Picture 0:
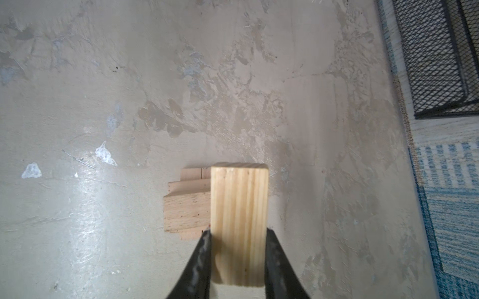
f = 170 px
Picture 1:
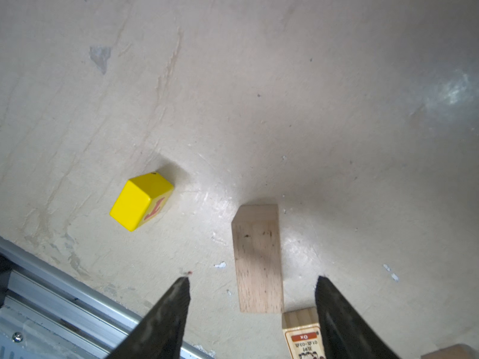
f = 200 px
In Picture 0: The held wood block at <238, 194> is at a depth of 8 centimetres.
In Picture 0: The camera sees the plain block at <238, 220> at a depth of 9 centimetres.
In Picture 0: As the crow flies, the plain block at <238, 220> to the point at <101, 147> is 20 centimetres.
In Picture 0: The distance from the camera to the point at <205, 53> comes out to 24 centimetres.
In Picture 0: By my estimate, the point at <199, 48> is 24 centimetres from the camera.
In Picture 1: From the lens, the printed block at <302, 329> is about 15 centimetres away.
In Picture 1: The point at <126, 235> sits 18 centimetres from the camera.
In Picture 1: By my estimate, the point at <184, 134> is 15 centimetres from the camera.
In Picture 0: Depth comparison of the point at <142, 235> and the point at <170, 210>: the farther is the point at <142, 235>.
